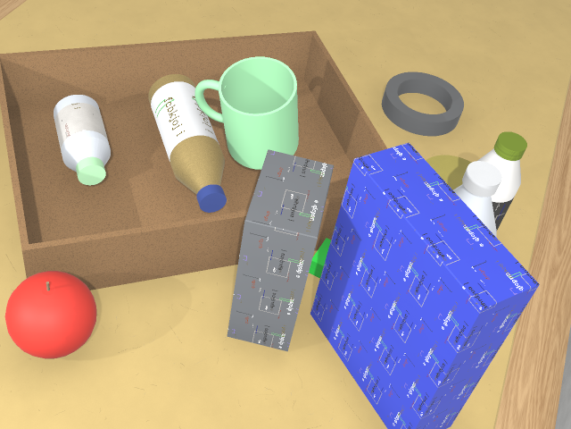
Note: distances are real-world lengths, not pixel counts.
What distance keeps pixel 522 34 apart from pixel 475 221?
0.729m

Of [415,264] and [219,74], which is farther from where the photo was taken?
[219,74]

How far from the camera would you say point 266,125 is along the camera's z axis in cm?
80.5

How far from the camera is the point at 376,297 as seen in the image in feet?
2.116

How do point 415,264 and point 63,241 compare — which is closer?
point 415,264

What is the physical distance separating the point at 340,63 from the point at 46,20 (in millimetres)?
415

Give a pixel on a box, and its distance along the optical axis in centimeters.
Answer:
(277, 248), 63.3 centimeters

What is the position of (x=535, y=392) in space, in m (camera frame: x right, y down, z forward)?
(0.537, 0.382, 1.623)

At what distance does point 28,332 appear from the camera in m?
0.647

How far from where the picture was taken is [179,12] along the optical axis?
111.1cm

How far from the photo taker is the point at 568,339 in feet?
5.691

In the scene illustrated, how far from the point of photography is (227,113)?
80.8 cm

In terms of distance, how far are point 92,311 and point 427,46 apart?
0.699 m

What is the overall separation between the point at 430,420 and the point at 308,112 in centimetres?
46.8

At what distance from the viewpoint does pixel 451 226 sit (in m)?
0.577

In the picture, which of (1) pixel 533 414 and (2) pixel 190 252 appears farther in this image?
(1) pixel 533 414

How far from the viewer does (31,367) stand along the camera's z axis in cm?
68.5

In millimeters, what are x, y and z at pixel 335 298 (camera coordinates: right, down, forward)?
(47, 79, 712)
